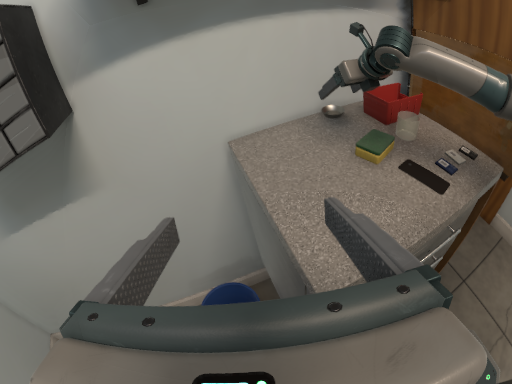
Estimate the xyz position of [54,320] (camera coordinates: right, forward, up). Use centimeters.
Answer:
(-109.4, 88.8, -69.7)

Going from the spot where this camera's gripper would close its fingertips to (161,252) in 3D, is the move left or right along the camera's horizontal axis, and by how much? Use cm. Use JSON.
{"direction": "left", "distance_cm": 6.3}

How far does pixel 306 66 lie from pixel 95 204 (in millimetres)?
742

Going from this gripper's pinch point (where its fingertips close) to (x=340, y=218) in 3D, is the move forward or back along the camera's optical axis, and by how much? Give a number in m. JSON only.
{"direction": "back", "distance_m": 0.043}

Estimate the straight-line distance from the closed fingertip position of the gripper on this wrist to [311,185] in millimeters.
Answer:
310

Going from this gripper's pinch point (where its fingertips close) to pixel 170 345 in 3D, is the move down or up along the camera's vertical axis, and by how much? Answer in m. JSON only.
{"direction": "down", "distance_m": 0.018}

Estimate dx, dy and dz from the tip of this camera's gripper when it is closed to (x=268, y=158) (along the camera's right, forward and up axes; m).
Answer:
(0.035, 0.379, 0.105)

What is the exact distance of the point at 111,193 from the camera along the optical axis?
2.105 ft

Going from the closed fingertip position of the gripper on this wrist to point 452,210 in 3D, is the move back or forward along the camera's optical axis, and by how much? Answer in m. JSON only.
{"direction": "forward", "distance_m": 0.161}

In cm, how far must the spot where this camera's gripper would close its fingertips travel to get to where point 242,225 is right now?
71.8

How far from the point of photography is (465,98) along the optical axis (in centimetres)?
49.6

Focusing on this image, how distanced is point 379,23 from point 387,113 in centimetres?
32.6

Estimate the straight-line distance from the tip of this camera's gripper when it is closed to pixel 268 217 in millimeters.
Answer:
279

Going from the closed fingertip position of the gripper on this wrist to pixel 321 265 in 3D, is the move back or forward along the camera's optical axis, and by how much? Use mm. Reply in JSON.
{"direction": "forward", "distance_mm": 151}

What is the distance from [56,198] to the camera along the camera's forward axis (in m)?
0.57

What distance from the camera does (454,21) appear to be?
40.2 cm

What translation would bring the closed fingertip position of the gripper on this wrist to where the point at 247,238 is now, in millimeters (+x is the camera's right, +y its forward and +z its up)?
(-29, 766, -161)

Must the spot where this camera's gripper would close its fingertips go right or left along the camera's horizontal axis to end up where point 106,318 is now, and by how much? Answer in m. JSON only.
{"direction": "left", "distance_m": 0.047}

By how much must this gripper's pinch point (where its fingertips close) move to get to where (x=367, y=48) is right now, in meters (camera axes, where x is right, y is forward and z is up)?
(0.232, 0.199, 0.316)

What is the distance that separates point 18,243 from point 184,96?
807 millimetres
